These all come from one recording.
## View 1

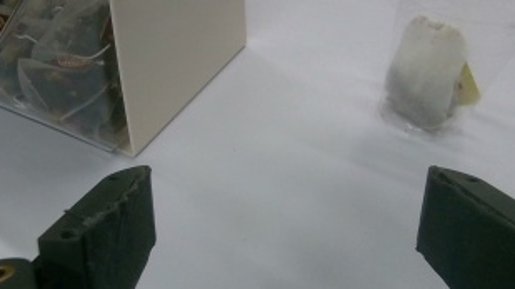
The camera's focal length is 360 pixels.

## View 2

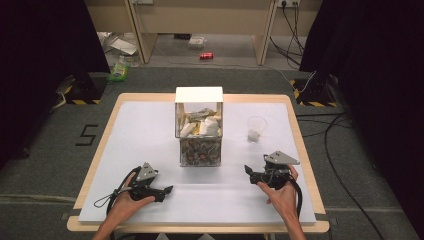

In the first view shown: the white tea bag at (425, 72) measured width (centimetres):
3.4
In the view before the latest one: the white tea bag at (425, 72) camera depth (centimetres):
17.7
